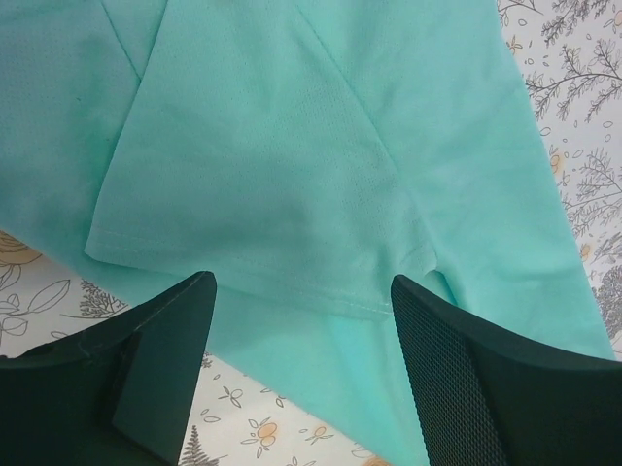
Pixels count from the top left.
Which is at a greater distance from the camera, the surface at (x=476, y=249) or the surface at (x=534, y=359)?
the surface at (x=476, y=249)
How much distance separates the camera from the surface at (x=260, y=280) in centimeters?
19.4 cm
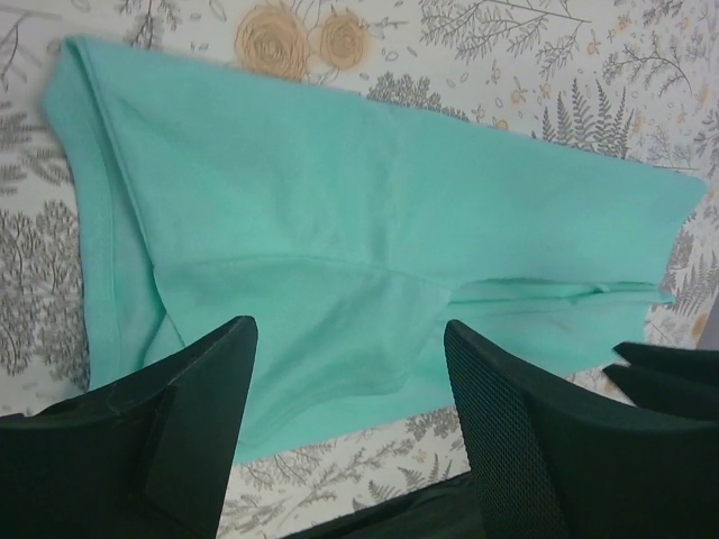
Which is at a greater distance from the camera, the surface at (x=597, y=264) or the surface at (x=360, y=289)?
the surface at (x=597, y=264)
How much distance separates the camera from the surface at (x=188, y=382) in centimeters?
9.0 cm
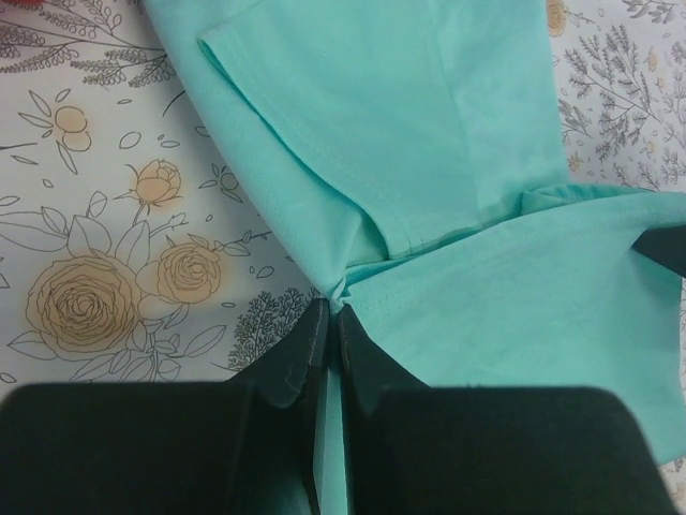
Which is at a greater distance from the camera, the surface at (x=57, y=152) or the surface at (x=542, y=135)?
the surface at (x=542, y=135)
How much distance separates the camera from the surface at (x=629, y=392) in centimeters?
24.5 cm
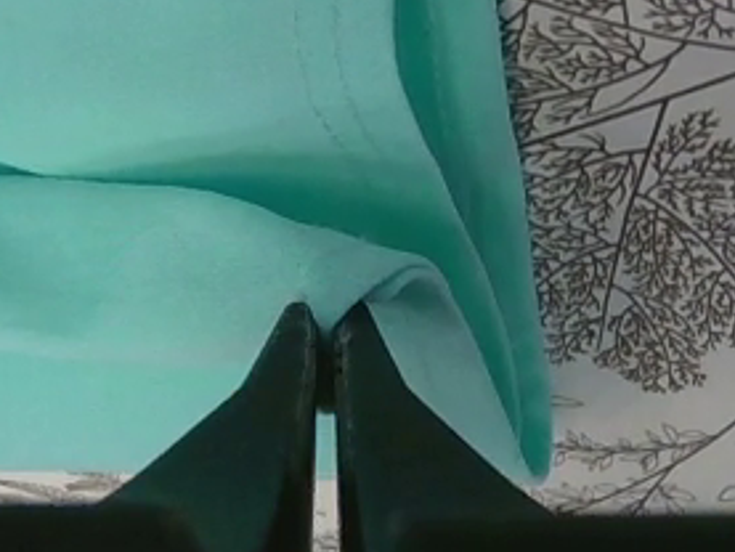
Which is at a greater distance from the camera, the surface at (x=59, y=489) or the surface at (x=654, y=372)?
the surface at (x=59, y=489)
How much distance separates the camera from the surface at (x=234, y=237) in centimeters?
17.8 cm
